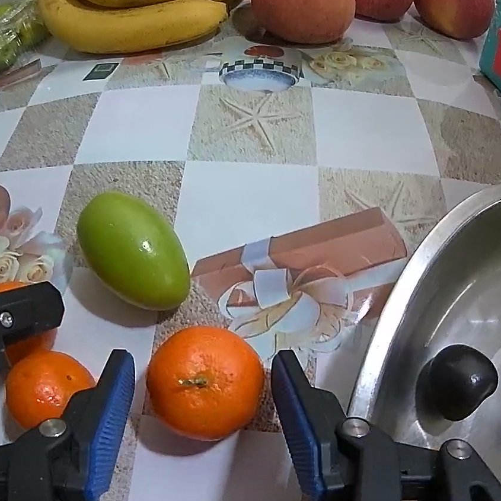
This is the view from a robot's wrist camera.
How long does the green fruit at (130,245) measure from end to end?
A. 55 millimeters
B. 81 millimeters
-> A.
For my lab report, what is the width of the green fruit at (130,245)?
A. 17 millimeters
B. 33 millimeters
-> B.
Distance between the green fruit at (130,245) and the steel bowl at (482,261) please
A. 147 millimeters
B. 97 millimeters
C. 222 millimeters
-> A.
